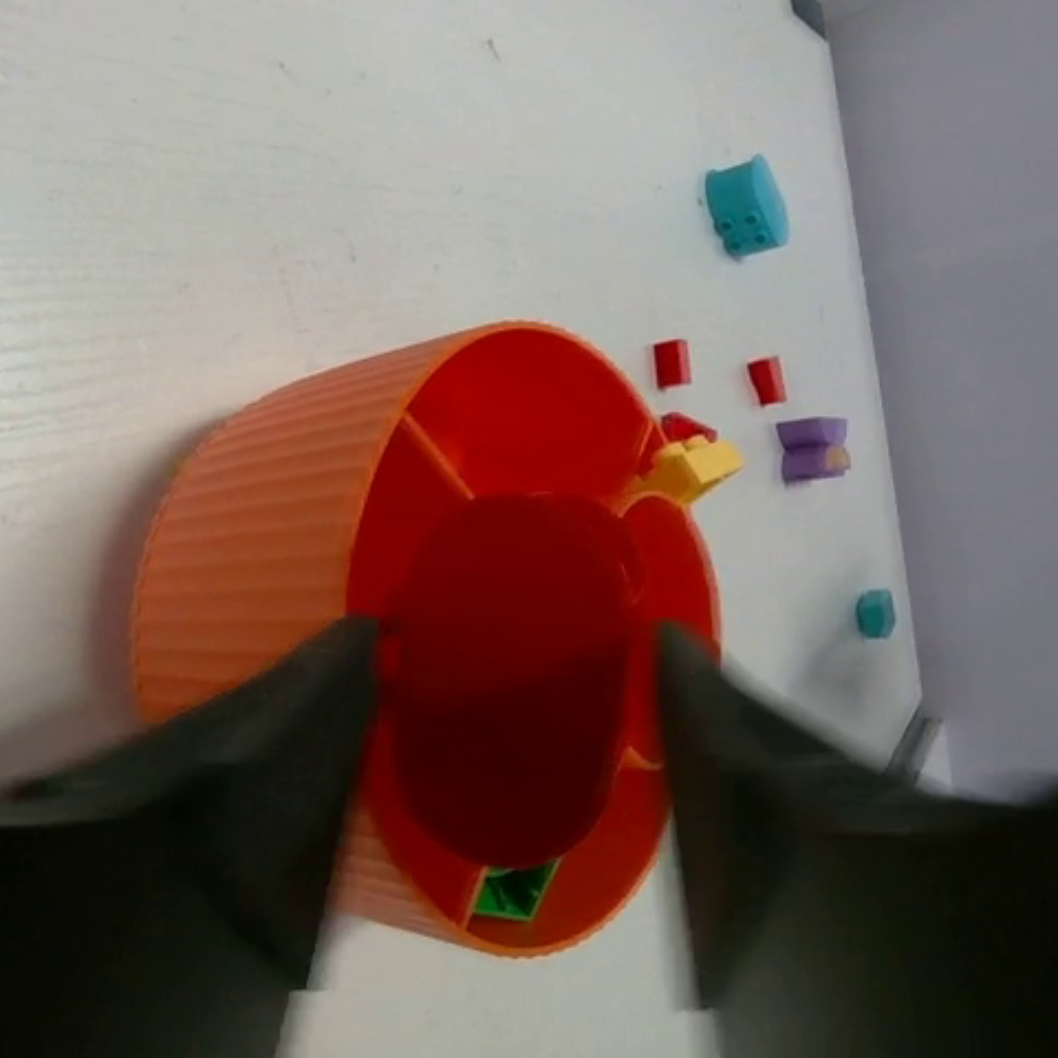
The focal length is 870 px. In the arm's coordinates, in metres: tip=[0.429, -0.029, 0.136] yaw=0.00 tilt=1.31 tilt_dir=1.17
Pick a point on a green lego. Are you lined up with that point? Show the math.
Green lego: at (512, 893)
Where the gripper would land if lowered vertically: (505, 634)
Gap right in the image: about 0.056 m
Gap up in the image: about -0.055 m
Image right, in the arm's axes = (cos(yaw), sin(yaw)) = (cos(0.00), sin(0.00)) = (1.000, 0.000)
Image up, in the arm's axes = (-sin(yaw), cos(yaw)) = (0.000, 1.000)
Move = gap right * image right + gap up * image up = 0.056 * (1.000, 0.000) + (-0.055) * (0.000, 1.000) = (0.056, -0.055) m
Goal = tip + move = (0.429, -0.029) + (0.056, -0.055) = (0.485, -0.084) m
Length of the move = sqrt(0.056^2 + (-0.055)^2) = 0.078 m
Lined up (within 0.02 m)? 0.078 >= 0.02, so no
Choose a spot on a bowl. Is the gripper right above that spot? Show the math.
Bowl: at (256, 554)
Where the gripper would land if lowered vertically: (505, 634)
Gap right in the image: about -0.017 m
Gap up in the image: about 0.016 m
Image right, in the arm's axes = (cos(yaw), sin(yaw)) = (cos(0.00), sin(0.00)) = (1.000, 0.000)
Image up, in the arm's axes = (-sin(yaw), cos(yaw)) = (0.000, 1.000)
Move = gap right * image right + gap up * image up = -0.017 * (1.000, 0.000) + 0.016 * (0.000, 1.000) = (-0.017, 0.016) m
Goal = tip + move = (0.429, -0.029) + (-0.017, 0.016) = (0.412, -0.013) m
Length of the move = sqrt((-0.017)^2 + 0.016^2) = 0.023 m
Lined up (within 0.02 m)? 0.023 >= 0.02, so no
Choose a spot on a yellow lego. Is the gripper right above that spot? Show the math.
Yellow lego: at (691, 463)
Where the gripper would land if lowered vertically: (505, 634)
Gap right in the image: about 0.082 m
Gap up in the image: about 0.051 m
Image right, in the arm's axes = (cos(yaw), sin(yaw)) = (cos(0.00), sin(0.00)) = (1.000, 0.000)
Image up, in the arm's axes = (-sin(yaw), cos(yaw)) = (0.000, 1.000)
Move = gap right * image right + gap up * image up = 0.082 * (1.000, 0.000) + 0.051 * (0.000, 1.000) = (0.082, 0.051) m
Goal = tip + move = (0.429, -0.029) + (0.082, 0.051) = (0.511, 0.022) m
Length of the move = sqrt(0.082^2 + 0.051^2) = 0.097 m
Lined up (within 0.02 m)? 0.097 >= 0.02, so no
